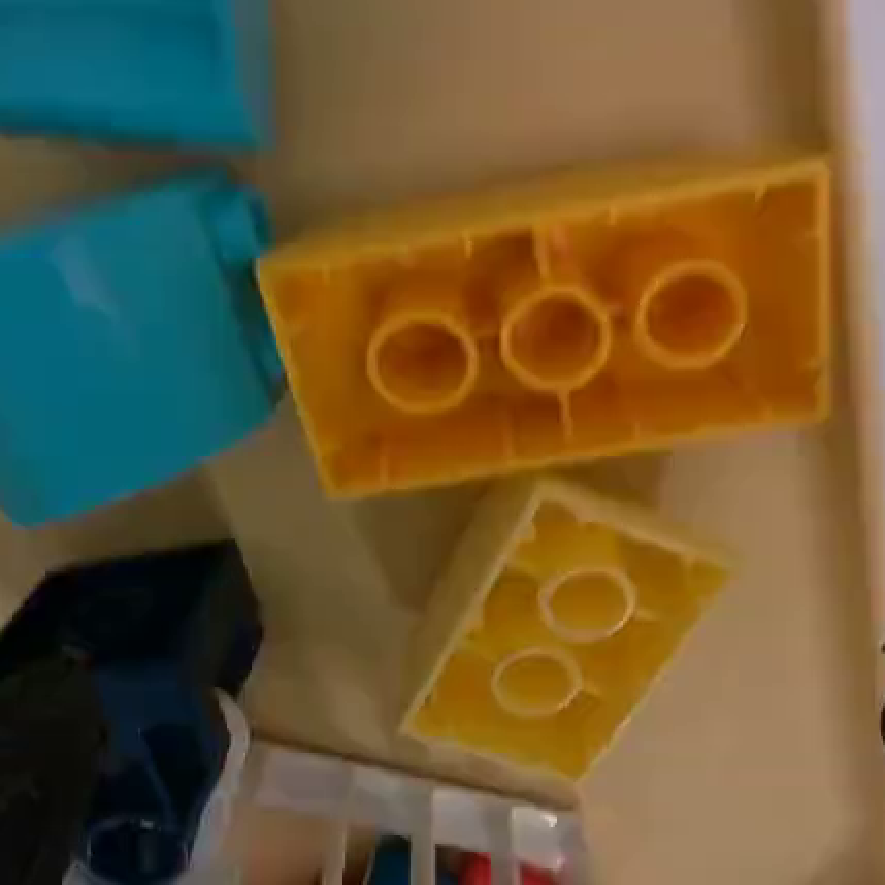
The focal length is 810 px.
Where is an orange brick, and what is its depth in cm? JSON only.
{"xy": [751, 289], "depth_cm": 10.0}
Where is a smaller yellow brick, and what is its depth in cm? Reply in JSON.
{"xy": [588, 644], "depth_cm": 12.4}
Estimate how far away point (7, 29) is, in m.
0.084
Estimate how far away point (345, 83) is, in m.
0.107
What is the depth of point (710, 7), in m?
0.105
